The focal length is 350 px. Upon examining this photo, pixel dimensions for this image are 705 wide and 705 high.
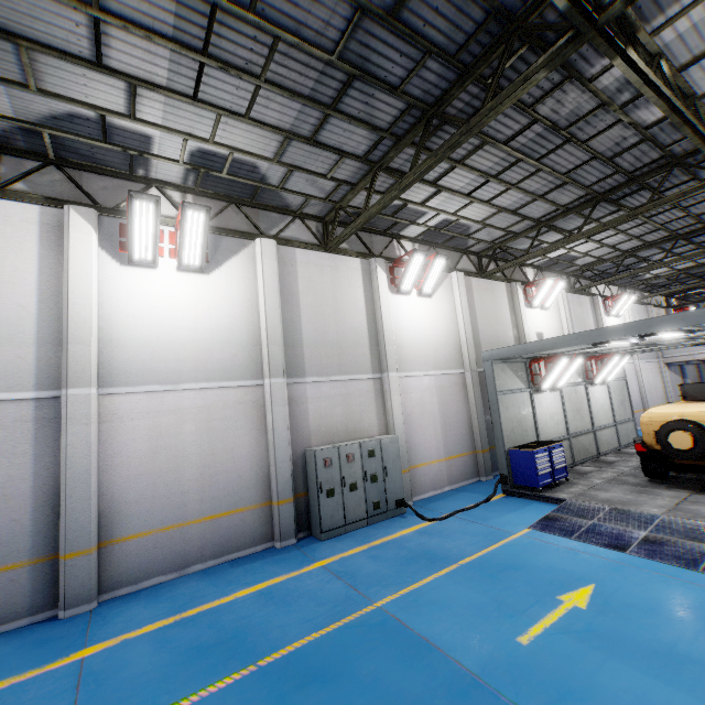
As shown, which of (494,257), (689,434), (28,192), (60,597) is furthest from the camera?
(494,257)

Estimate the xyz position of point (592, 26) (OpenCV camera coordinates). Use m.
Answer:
(3.23, -4.39, 4.75)

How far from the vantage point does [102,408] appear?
289 inches

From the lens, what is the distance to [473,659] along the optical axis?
444 centimetres

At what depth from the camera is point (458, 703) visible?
151 inches

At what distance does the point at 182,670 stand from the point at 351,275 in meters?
9.76

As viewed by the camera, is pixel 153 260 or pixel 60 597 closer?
pixel 60 597

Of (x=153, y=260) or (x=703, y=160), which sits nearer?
(x=153, y=260)

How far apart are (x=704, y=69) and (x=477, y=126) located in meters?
5.08

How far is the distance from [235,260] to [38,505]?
6.59m

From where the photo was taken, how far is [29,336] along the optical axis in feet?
22.6

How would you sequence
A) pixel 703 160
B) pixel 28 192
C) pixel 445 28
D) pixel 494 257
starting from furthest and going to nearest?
pixel 494 257
pixel 703 160
pixel 28 192
pixel 445 28

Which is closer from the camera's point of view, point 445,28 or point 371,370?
point 445,28

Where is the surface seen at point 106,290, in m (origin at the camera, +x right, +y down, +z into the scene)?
(-5.38, -1.36, 7.71)

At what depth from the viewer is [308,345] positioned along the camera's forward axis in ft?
33.3

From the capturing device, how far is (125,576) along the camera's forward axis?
707 cm

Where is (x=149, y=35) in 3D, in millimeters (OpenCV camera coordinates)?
(-3079, -4798, 5340)

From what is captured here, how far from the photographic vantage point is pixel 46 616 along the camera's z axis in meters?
6.38

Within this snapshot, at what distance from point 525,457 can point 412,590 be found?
610cm

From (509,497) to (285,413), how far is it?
7.24 metres

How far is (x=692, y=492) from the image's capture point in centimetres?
896

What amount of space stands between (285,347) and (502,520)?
720 cm

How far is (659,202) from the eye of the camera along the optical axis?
1015cm
